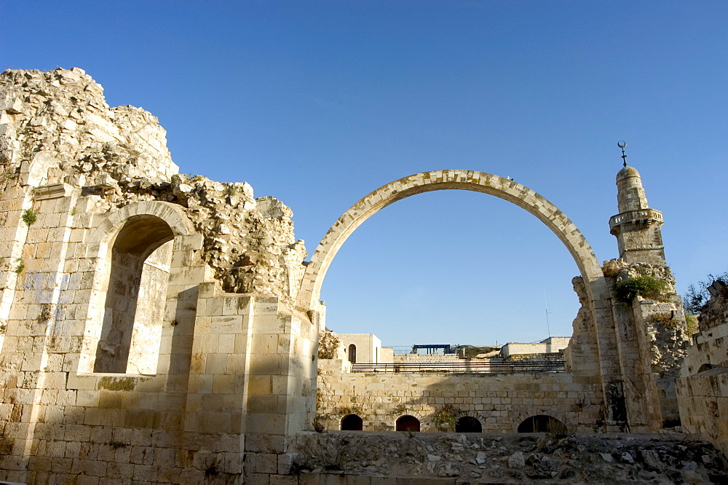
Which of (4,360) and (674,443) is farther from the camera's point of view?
(4,360)

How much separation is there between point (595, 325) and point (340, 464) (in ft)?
25.9

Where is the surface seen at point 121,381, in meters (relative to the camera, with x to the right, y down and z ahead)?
(-3.37, 1.93, 6.31)

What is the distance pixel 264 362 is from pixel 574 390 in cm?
854

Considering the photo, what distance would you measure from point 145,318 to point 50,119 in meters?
4.27

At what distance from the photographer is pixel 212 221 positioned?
6844 millimetres

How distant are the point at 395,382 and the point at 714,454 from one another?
27.6ft

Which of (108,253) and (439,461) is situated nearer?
(439,461)

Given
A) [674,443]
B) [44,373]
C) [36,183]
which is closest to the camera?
[674,443]

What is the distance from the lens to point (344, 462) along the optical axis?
5555 mm

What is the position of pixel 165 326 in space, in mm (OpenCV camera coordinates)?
(-2790, 1182, 6367)

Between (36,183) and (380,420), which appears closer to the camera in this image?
(36,183)

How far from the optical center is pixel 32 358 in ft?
22.1

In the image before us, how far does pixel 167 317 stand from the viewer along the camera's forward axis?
640 cm

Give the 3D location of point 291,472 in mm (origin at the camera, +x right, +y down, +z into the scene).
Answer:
(-874, 2779, 5461)

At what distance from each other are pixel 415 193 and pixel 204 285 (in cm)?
725

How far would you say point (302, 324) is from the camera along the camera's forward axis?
6.34m

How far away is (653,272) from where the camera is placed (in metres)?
10.5

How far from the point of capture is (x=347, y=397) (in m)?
12.9

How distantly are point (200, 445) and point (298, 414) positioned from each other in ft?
4.09

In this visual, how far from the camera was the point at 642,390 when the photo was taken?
32.4 ft

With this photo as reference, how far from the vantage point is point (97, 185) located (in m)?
7.71

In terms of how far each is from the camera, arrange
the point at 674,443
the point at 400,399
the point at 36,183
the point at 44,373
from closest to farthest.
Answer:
the point at 674,443, the point at 44,373, the point at 36,183, the point at 400,399
